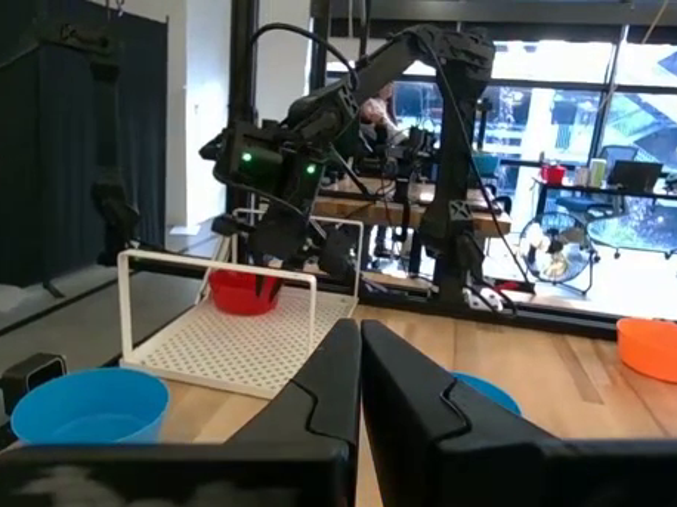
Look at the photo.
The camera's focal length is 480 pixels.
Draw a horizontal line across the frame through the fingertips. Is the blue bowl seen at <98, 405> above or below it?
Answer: below
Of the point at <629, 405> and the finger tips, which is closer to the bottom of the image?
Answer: the point at <629, 405>
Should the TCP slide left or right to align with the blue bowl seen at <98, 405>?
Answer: left
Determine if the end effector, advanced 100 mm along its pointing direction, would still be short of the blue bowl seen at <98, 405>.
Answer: yes
